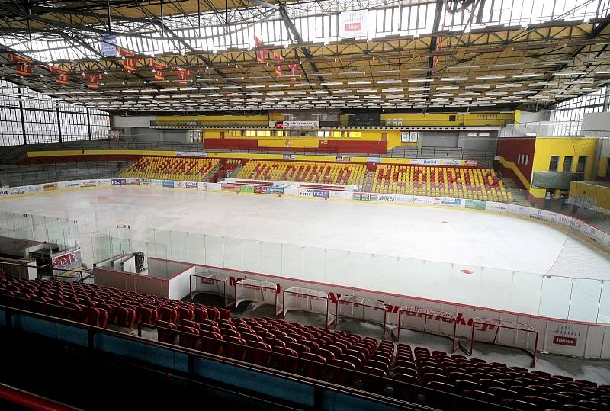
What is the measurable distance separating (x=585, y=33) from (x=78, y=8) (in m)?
25.2

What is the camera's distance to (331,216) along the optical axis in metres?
23.6

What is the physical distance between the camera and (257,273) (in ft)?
36.9

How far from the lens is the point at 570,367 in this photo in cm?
785

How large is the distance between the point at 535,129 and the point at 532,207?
274 inches

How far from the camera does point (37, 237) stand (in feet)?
44.3

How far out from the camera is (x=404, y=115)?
125 feet

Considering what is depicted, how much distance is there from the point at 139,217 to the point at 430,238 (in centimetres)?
1799

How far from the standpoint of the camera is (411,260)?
10547 mm

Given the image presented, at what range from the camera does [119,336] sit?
3.66m

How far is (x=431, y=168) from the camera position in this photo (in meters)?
34.1

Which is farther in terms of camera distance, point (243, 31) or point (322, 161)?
point (322, 161)

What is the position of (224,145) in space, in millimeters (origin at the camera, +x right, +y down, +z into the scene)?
(-10634, -7963, 44406)

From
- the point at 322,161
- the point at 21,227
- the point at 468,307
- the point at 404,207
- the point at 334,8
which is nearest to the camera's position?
the point at 468,307

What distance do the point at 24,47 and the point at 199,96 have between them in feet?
49.4

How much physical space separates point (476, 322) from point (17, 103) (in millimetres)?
50915

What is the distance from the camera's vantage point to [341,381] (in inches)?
180

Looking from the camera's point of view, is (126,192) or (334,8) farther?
(126,192)

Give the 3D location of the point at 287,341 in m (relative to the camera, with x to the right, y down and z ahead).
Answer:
(-0.32, 2.40, 5.92)

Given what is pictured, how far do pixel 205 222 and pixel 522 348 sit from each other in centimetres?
1713

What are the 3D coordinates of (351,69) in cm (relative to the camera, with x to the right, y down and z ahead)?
(360, -1043, 2581)

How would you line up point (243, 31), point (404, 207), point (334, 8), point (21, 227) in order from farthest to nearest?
point (404, 207) > point (243, 31) > point (334, 8) > point (21, 227)

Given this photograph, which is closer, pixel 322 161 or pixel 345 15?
pixel 345 15
